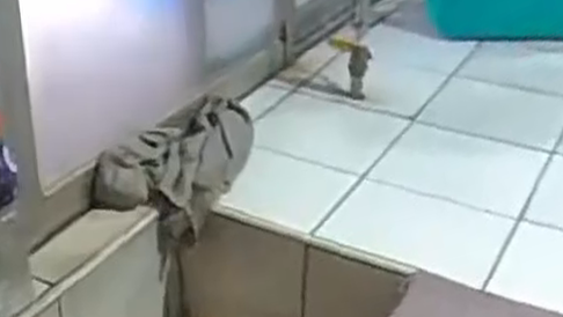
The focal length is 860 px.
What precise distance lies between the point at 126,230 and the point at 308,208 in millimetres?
226

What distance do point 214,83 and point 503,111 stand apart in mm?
435

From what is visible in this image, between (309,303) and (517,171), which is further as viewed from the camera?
(517,171)

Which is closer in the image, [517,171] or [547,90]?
[517,171]

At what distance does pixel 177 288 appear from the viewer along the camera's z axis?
1070mm

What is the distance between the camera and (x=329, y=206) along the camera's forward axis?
107.4 cm

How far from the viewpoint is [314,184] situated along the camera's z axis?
1106mm

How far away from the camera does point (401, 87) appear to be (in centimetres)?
138.7

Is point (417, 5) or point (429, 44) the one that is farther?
point (417, 5)

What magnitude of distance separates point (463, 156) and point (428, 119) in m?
0.112

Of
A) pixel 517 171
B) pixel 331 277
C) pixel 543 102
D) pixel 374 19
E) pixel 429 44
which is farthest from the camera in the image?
pixel 374 19

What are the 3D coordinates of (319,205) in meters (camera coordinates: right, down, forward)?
(0.046, 0.058, 1.075)

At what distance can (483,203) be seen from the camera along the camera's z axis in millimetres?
1123

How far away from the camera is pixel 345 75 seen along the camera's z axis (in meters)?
1.412

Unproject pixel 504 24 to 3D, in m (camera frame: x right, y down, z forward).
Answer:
(0.387, -0.235, 1.528)

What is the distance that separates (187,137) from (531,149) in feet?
1.542

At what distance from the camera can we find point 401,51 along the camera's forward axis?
142.2 cm

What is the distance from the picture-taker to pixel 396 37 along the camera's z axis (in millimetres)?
1440

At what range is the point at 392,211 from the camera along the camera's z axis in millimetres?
1097

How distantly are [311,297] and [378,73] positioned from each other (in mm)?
462

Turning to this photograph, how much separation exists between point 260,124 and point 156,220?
272 mm

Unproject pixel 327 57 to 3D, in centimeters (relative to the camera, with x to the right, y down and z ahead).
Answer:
(7.6, -17.0, 143.6)

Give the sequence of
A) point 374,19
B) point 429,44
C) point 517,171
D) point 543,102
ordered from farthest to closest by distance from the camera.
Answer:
1. point 374,19
2. point 429,44
3. point 543,102
4. point 517,171
